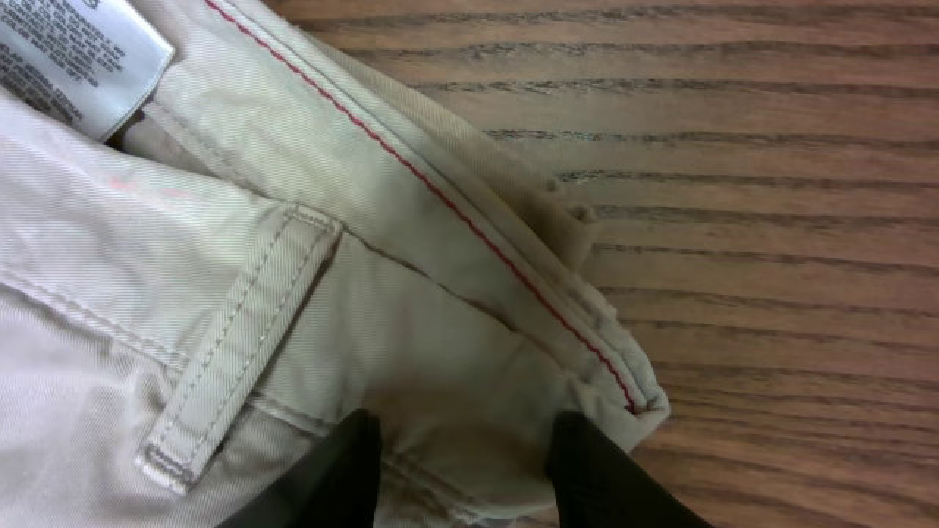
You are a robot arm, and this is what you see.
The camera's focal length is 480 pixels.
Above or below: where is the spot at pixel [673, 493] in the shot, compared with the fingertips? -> In the shot, the spot at pixel [673, 493] is below the fingertips.
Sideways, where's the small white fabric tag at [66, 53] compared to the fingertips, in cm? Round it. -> I'd say 10 centimeters to the left.
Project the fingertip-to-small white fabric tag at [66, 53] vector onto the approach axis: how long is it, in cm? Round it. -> 5 centimeters forward.
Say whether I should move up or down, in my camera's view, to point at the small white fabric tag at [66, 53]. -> Move up in the image.
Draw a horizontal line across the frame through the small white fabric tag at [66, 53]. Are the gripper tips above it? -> No.
